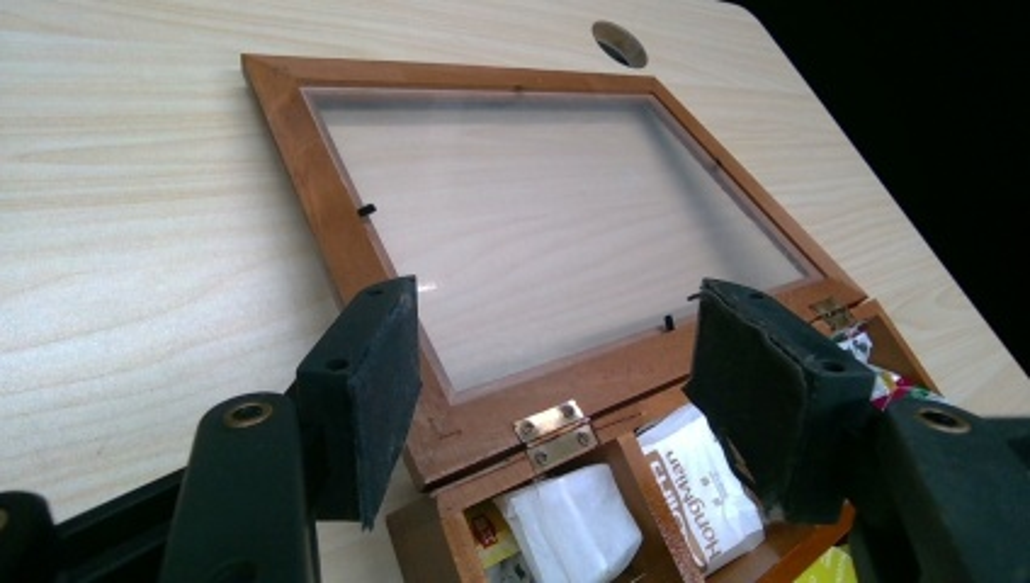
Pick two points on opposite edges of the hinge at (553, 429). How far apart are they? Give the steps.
True size ≈ 1.5 cm
Edges: (544, 411), (568, 458)
Apparent size = √((568 - 544)² + (458 - 411)²) = 53 px
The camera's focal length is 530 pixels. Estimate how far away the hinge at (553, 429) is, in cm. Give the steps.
Distance from the camera = focal length · true size / apparent size = 530 · 1.5 / 53 = 15.0 cm
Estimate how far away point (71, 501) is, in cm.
14.1
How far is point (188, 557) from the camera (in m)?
0.05
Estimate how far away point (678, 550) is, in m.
0.16
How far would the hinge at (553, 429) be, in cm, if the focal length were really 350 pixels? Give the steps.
Distance from the camera = focal length · true size / apparent size = 350 · 1.5 / 53 = 9.9 cm
